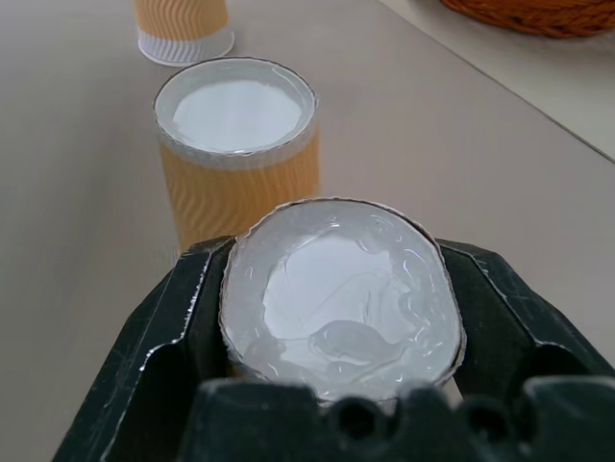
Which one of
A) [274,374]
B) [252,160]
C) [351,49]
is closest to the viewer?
[274,374]

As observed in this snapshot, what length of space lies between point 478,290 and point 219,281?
0.171 ft

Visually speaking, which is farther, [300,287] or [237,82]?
[237,82]

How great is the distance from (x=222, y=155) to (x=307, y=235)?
1.67 inches

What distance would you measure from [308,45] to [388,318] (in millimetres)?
281

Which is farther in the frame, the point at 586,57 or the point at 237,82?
the point at 586,57

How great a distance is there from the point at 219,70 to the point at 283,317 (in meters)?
0.097

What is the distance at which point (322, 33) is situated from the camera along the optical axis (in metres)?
0.314

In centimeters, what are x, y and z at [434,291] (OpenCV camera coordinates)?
(2.5, 1.2, 7.3)

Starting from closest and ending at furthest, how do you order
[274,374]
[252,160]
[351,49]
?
[274,374]
[252,160]
[351,49]

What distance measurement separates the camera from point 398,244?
0.081m

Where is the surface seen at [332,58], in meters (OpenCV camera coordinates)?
(0.022, -0.132, 0.292)

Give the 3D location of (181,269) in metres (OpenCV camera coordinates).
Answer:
(-0.024, 0.008, 0.075)

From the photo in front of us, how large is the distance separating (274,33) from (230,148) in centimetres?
23.9

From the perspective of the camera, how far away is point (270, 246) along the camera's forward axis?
8.0 centimetres

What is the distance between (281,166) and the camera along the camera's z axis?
11.5cm

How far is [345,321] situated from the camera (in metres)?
0.071

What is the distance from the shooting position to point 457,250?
0.084 metres

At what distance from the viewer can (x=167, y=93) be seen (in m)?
0.121

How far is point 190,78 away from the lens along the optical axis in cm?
12.7

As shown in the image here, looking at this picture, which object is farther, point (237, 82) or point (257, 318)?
point (237, 82)

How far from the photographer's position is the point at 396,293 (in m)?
0.074

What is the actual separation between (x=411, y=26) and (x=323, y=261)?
326 millimetres
